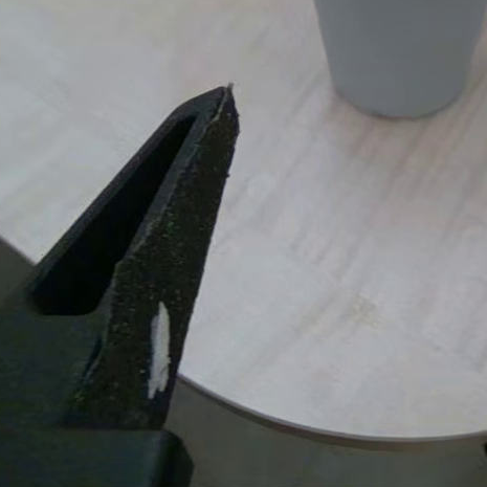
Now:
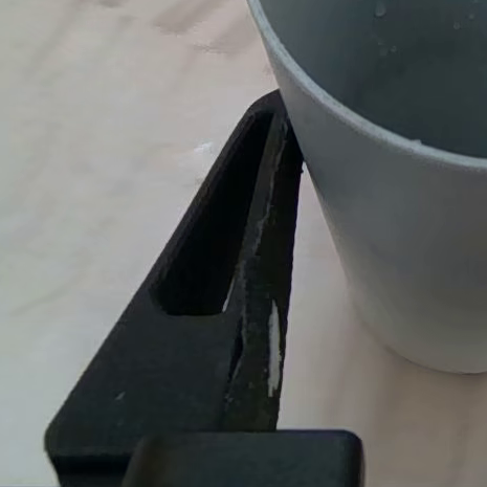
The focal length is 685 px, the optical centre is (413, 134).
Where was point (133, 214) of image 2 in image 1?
[207, 5]
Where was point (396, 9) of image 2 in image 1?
out of view
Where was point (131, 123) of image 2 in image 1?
out of view
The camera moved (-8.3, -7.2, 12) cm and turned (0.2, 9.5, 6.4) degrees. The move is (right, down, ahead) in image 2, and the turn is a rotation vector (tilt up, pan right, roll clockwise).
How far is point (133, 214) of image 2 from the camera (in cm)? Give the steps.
Match in image 1: (207, 5)
Lens distortion: small
With the camera's turn undone = (207, 5) rotated by (-0.2, -9.5, -6.4) degrees = (61, 31)
Parallax in y = 31 - 214 = -183 px
Pixels from centre = 31 - 134 = -103 px
Depth = (focal length × move down - pixels from centre × move ahead) / parallax = (685 × (-7.2) - (-103) × 12) / (-183) = (-4932 - (-1236)) / (-183) = -3696 / (-183) = 20.2 cm
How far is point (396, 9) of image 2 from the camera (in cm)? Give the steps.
Match in image 1: out of view, so can't triangulate
Depth by eye ≈ 15.3 cm
